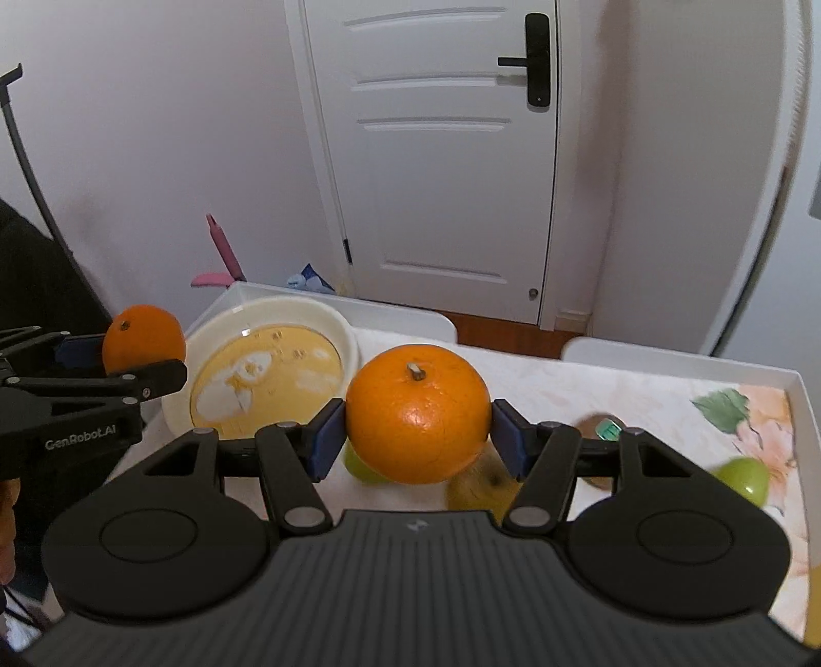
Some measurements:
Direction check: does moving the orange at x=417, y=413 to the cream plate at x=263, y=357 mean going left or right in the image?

Left.

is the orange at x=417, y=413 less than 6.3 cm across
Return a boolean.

True

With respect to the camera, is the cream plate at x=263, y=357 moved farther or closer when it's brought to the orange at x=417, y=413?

Closer.

